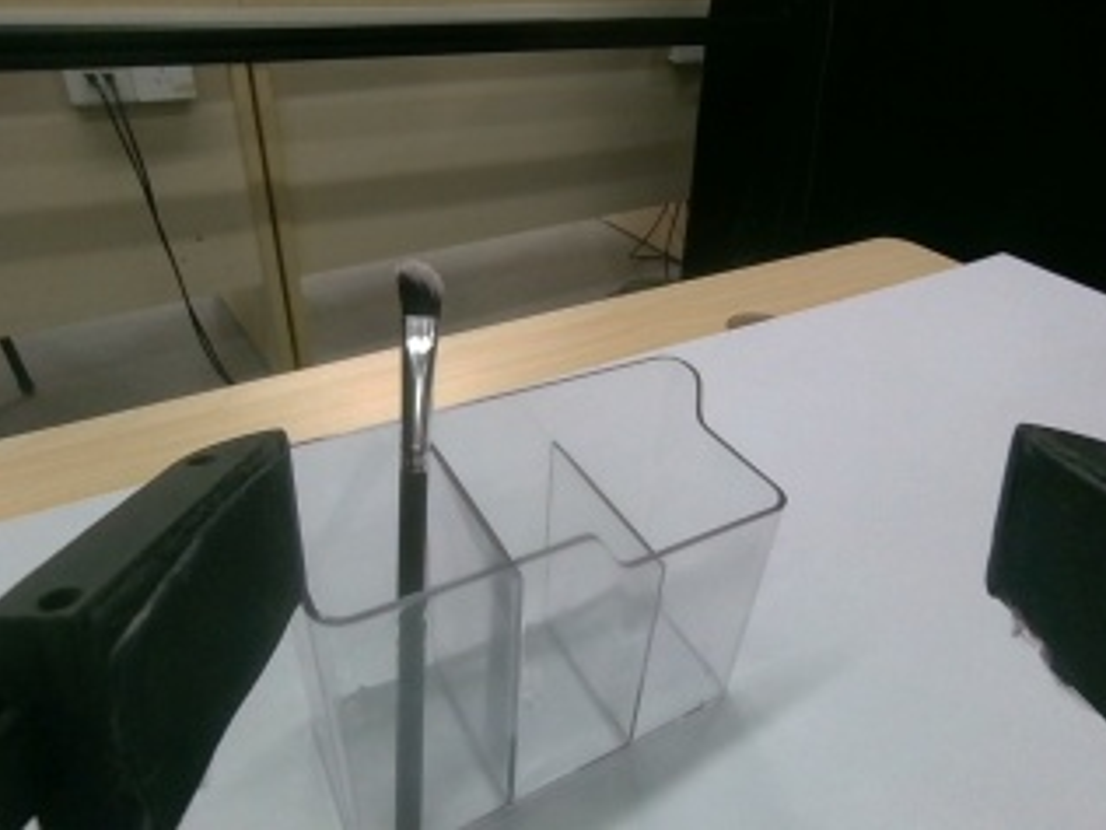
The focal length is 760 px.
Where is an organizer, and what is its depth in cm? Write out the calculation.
Position in the image: (603, 513)
Edges: (494, 401), (585, 761)
Size in the image = sqrt((585 - 494)^2 + (761 - 401)^2) = 371 px
Physical size: about 11.0 cm
Depth = focal length * physical size / size in the image = 760 * 11.0 / 371 = 22.5 cm
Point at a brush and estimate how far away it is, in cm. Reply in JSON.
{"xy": [418, 278], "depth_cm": 19.4}
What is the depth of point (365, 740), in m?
0.175
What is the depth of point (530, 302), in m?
1.967
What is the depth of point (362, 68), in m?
1.361
